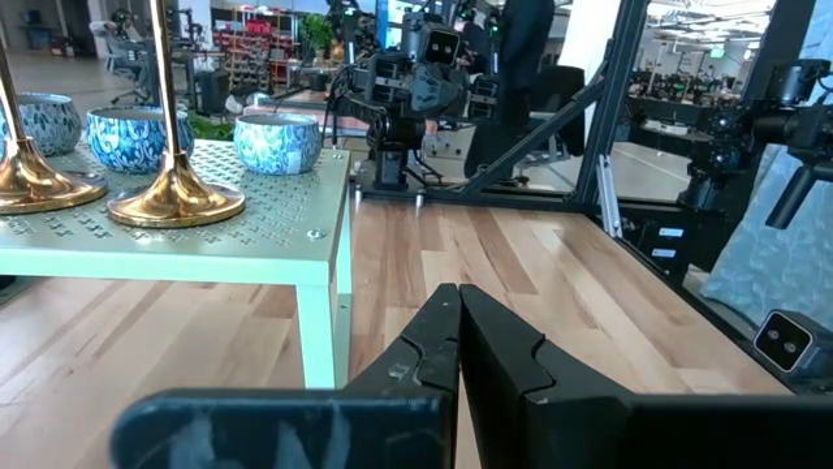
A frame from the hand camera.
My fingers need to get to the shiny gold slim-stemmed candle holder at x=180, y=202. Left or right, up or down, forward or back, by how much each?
left: 5 in, then up: 0 in, then forward: 4 in
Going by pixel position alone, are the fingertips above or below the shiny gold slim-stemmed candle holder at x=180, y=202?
below
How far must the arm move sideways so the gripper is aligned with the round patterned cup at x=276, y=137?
left: 4 in
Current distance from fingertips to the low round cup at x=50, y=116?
13 in
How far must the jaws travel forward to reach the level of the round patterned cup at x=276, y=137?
8 in
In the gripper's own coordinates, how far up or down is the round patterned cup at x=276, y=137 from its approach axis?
up: 1 in
